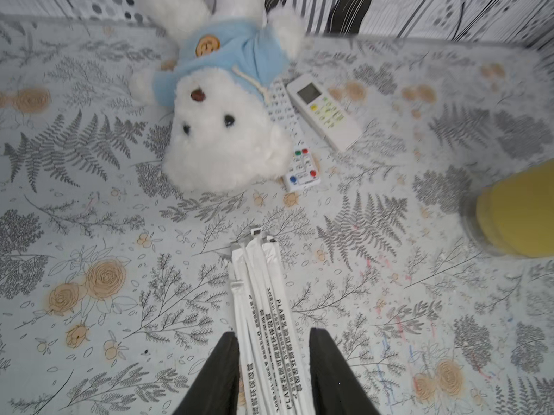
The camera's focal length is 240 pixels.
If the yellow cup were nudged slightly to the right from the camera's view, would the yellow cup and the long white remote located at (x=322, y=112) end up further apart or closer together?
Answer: further apart
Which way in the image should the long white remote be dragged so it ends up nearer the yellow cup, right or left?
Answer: right
